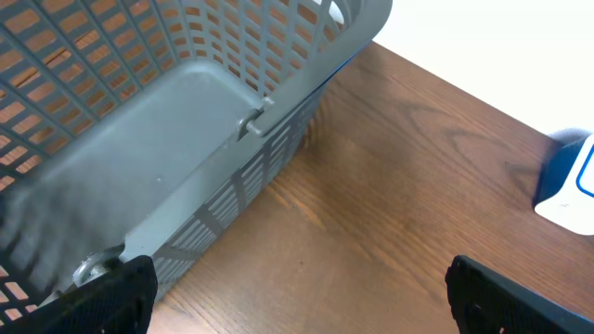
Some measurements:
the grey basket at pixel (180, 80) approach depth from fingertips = 40.3 centimetres.
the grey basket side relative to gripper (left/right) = Left.
